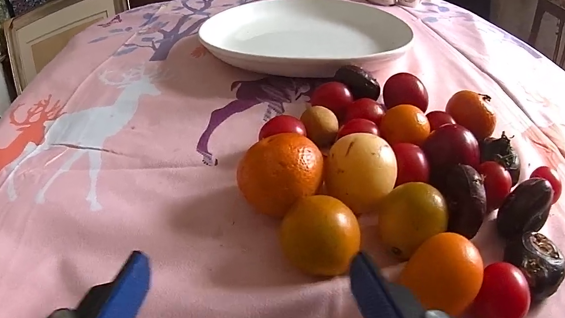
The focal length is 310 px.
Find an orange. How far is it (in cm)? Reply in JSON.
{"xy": [319, 236], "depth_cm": 12.6}
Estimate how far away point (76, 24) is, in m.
1.065
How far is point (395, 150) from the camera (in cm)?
16.7
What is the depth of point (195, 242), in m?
0.163
